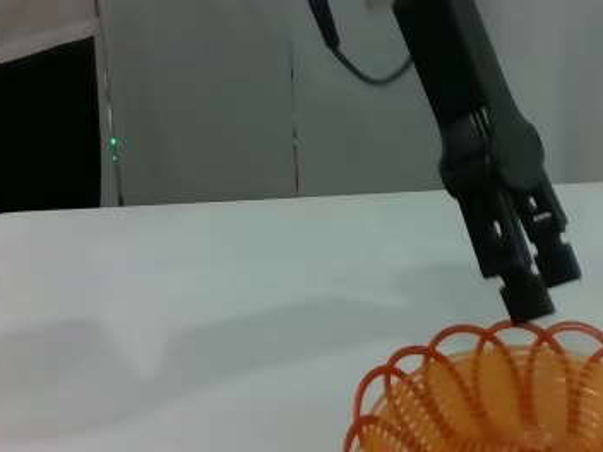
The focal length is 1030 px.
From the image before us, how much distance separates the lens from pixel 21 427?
1.658ft

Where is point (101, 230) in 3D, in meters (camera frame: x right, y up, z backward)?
(-0.136, -0.003, -0.733)

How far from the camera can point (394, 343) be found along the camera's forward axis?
0.578 metres

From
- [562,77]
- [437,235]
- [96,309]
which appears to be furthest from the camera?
[562,77]

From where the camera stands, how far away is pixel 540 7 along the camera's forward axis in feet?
4.709

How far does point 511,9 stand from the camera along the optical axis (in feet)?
5.176

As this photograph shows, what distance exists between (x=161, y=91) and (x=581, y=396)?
1446 millimetres

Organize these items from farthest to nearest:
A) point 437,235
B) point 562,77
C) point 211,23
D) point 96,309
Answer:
point 211,23 → point 562,77 → point 437,235 → point 96,309

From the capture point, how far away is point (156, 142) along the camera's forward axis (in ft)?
6.048

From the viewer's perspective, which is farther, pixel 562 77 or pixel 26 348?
pixel 562 77

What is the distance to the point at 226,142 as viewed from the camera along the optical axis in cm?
186.5

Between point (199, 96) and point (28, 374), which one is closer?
point (28, 374)

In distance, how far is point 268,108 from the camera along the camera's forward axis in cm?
185.0

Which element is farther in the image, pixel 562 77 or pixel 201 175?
pixel 201 175

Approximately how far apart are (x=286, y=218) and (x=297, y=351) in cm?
20.0

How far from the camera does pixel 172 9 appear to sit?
5.738 ft

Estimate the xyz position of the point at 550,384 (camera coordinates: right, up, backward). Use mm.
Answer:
(109, -69, -445)

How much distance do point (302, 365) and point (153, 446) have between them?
10.1cm

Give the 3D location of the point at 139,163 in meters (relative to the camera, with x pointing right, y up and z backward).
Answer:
(-0.281, 0.109, -1.854)

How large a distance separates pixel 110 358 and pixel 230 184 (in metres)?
1.341

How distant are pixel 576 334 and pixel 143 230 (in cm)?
31.1

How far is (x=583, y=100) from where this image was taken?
129.3 cm

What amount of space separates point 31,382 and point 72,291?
10.7 cm
